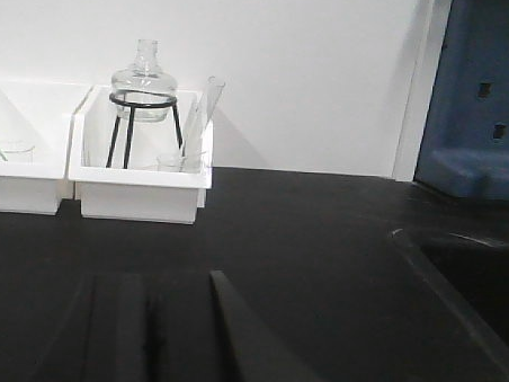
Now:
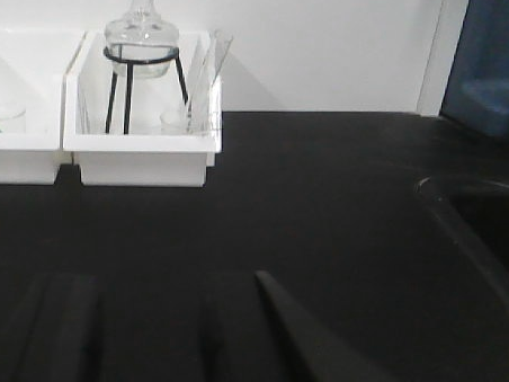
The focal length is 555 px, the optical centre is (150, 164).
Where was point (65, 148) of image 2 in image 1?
[70, 177]
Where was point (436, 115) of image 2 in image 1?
[410, 181]
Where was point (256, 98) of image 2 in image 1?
[244, 156]
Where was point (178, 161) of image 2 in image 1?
[171, 197]
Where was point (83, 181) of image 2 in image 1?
[83, 214]
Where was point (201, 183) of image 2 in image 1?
[191, 220]
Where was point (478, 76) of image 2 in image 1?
[445, 145]
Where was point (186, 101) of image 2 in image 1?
[180, 146]
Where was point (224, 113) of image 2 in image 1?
[214, 165]
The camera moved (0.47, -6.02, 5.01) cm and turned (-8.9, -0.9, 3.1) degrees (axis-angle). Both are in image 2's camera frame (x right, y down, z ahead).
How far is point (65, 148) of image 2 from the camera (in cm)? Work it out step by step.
Match in image 1: (70, 177)
Lens distortion: small
Corrected for the turn = (70, 177) rotated by (8.9, 0.9, -3.1) degrees = (77, 95)
Parallax in y = 95 − 148 = -53 px
Pixels from centre = 95 − 164 = -69 px
Depth = (focal length × move down − pixels from centre × move ahead) ÷ parallax = (555 × (-6.02) − (-69) × 5.01) ÷ (-53) = (-3341.1 − (-345.69)) ÷ (-53) = -2995.41 ÷ (-53) = 56.5 cm
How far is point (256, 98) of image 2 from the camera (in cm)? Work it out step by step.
Match in image 1: (244, 156)
Lens distortion: small
Corrected for the turn = (244, 156) rotated by (8.9, 0.9, -3.1) degrees = (252, 63)
Parallax in y = 63 − 98 = -35 px
Pixels from centre = 63 − 164 = -101 px
Depth = (focal length × move down − pixels from centre × move ahead) ÷ parallax = (555 × (-6.02) − (-101) × 5.01) ÷ (-35) = (-3341.1 − (-506.01)) ÷ (-35) = -2835.09 ÷ (-35) = 81.0 cm
